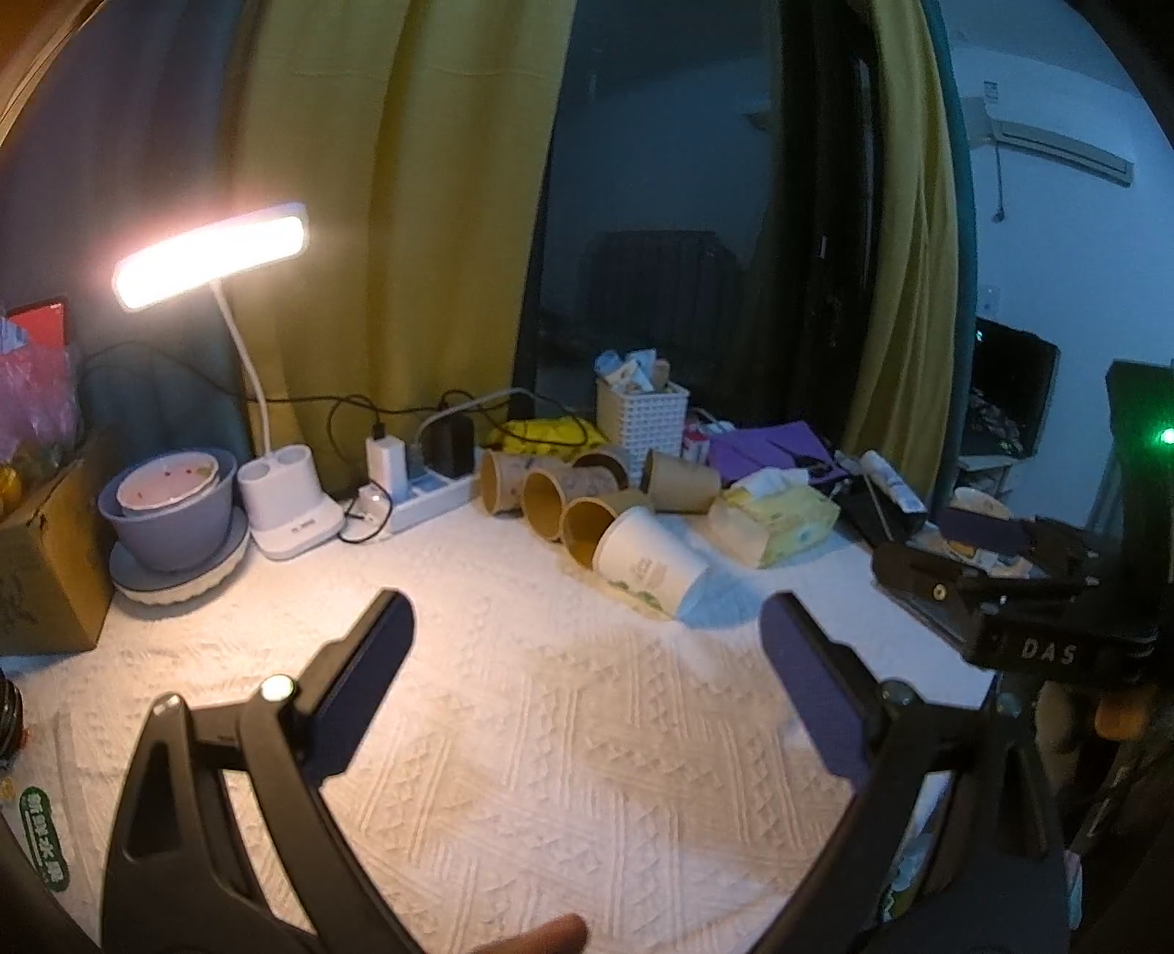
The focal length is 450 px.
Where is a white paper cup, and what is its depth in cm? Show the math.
Pixel: (642, 558)
Opposite edges: (608, 529), (695, 598)
Span in pixels = √((695 − 608)² + (598 − 529)²) = 111 px
True span ≈ 9.2 cm
Distance from the camera = focal length × true span ÷ span in pixels = 450 × 9.2 ÷ 111 = 37.3 cm
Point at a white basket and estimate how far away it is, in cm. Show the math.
Pixel: (637, 422)
Opposite edges: (601, 430), (682, 433)
Span in pixels = √((682 − 601)² + (433 − 430)²) = 81 px
True span ≈ 11.1 cm
Distance from the camera = focal length × true span ÷ span in pixels = 450 × 11.1 ÷ 81 = 61.7 cm
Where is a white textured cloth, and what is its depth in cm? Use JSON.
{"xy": [560, 750], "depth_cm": 24.2}
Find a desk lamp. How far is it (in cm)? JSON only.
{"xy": [291, 514], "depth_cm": 40.6}
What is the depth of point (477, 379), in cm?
52.6
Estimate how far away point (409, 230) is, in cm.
39.1
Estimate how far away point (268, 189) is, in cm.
27.6
